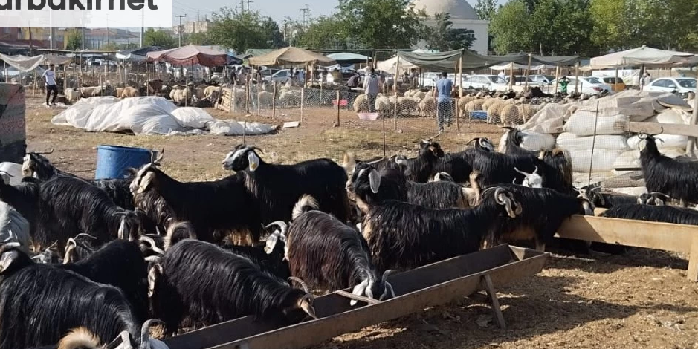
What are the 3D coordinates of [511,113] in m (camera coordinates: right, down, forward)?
(4.91, -1.83, 22.70)

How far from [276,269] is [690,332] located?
3038 millimetres

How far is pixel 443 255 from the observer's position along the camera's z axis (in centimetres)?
647

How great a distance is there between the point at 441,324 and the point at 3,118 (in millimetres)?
6758

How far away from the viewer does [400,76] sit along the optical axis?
41.4m

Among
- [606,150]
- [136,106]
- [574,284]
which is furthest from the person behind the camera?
[136,106]

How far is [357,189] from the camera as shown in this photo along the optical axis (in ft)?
22.5

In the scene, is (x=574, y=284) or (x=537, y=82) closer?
(x=574, y=284)

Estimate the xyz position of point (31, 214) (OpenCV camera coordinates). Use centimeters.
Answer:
(-288, 36, 686)

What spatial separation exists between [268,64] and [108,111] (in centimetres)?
709

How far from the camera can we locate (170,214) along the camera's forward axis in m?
6.96

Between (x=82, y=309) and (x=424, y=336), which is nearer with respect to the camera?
(x=82, y=309)

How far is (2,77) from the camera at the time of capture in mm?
33583

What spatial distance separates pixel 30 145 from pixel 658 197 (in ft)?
42.7

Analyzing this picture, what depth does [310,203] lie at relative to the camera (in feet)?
21.5

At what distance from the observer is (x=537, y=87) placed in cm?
3138

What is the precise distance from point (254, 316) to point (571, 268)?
384cm

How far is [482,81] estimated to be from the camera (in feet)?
127

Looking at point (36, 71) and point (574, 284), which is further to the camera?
point (36, 71)

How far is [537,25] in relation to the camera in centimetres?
4566

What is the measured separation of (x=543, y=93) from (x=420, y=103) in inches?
301

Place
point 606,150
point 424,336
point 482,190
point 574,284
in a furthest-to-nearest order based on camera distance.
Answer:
point 606,150 > point 482,190 > point 574,284 > point 424,336

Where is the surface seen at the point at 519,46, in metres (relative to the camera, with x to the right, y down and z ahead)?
(10.71, -8.06, 47.43)
